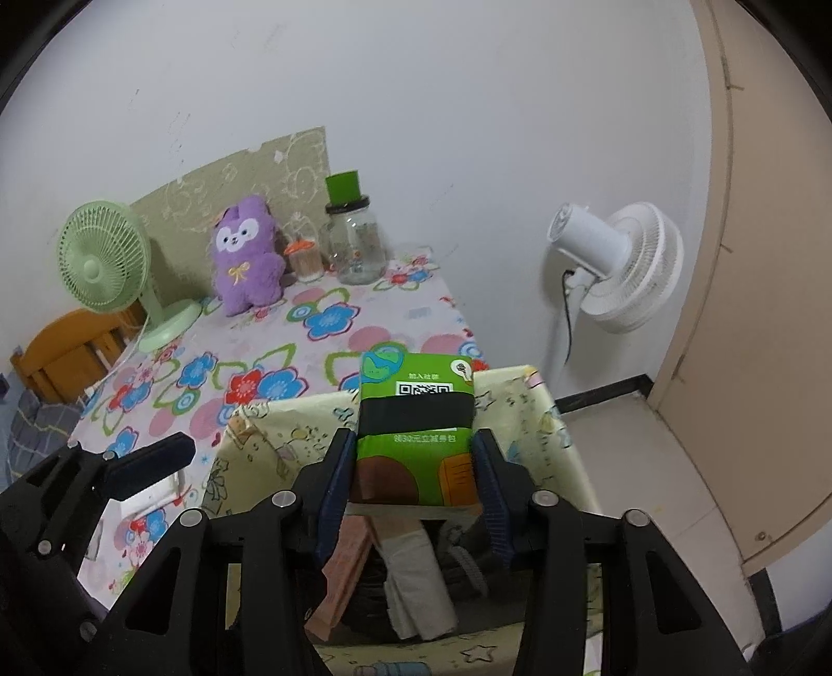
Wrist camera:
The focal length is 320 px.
[request] To shift the view from the green tissue pack toward the purple plush toy, should the camera pan right or left?
A. left
B. right
[reply] A
[request] After img = np.fliplr(img), which side of the green tissue pack is the purple plush toy on, left or right?
A. left
B. right
[reply] B
[request] If something moved straight from the lens to each object at the same pace, which trip, to the green tissue pack or the purple plush toy, would be quicker?
A. the purple plush toy
B. the green tissue pack
[reply] B
